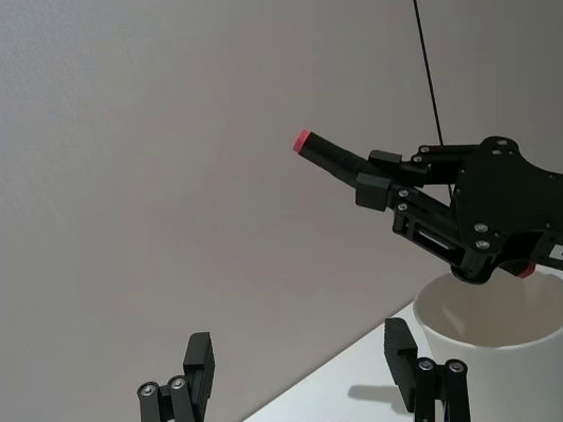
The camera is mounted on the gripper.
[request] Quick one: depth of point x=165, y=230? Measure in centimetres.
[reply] Roughly 30.8 cm.
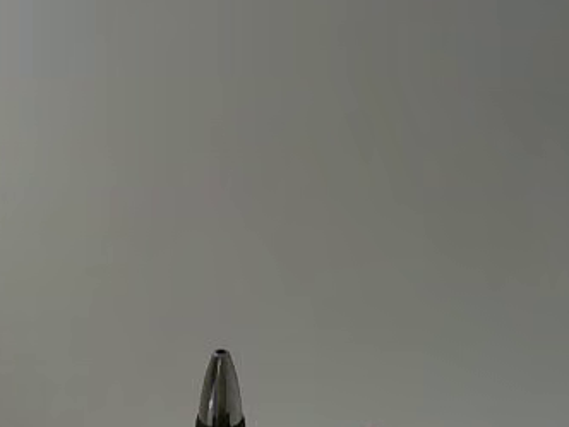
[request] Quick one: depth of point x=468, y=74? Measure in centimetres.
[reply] Roughly 32.4 cm.
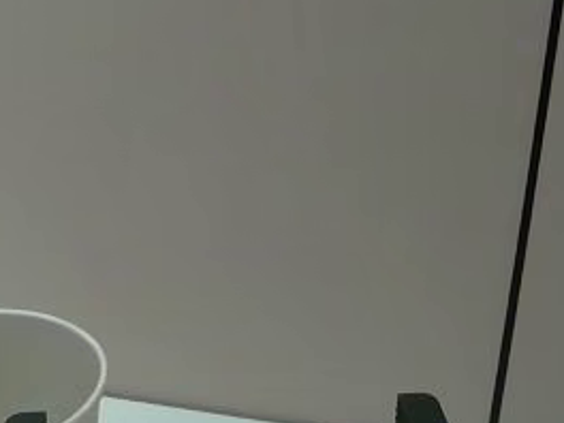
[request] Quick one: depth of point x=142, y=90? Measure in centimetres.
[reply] Roughly 37.6 cm.
